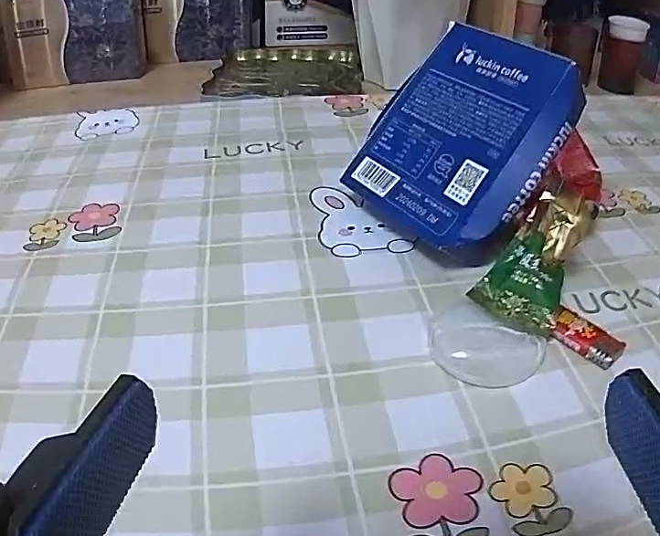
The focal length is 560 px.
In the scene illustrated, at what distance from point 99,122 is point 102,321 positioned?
318mm

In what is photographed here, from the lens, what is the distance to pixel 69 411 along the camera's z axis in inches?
10.42

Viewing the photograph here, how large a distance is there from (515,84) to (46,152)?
437mm

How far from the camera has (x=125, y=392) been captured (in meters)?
0.104

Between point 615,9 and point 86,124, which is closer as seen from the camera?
point 86,124

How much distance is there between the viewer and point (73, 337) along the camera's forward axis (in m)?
0.308

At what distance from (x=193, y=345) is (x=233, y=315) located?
0.032m

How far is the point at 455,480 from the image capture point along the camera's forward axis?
0.787ft

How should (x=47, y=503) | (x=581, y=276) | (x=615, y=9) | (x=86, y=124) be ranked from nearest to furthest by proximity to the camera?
(x=47, y=503) < (x=581, y=276) < (x=86, y=124) < (x=615, y=9)

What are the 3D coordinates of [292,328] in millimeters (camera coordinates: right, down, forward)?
(-22, 34, 320)

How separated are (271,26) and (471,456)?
77.7 cm

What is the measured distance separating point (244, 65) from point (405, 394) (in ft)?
2.079

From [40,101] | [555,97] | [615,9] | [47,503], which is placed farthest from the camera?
[615,9]

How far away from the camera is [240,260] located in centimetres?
37.0

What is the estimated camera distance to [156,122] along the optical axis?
1.813 feet

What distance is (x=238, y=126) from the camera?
544 mm

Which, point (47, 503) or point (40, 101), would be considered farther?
point (40, 101)

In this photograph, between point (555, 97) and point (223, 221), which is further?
point (223, 221)

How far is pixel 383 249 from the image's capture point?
0.381 m

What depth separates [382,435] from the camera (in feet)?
0.859

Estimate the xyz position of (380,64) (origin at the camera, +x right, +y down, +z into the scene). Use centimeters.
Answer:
(6.4, -26.3, 69.3)

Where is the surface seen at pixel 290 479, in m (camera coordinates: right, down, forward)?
(-0.019, 0.096, 0.242)

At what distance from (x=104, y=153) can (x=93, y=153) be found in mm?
12
